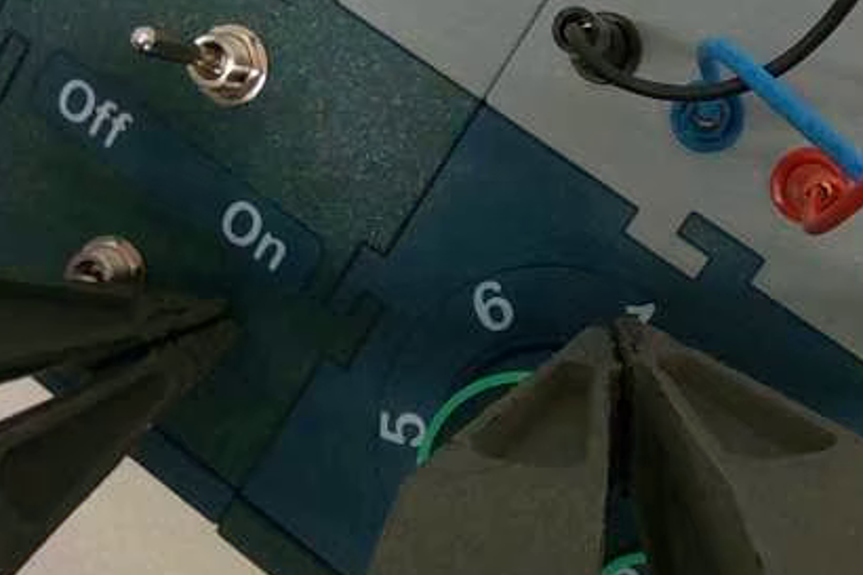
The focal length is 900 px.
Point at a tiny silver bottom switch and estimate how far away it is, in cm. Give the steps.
Location: (104, 258)
Edges: (68, 260), (144, 260)
Size in the image = 144 − 68 = 76 px
Physical size ≈ 1.6 cm
Distance = focal length × physical size ÷ size in the image = 900 × 1.6 ÷ 76 = 18.9 cm
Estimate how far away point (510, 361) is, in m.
0.177
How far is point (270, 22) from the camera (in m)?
0.185
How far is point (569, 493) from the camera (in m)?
0.081
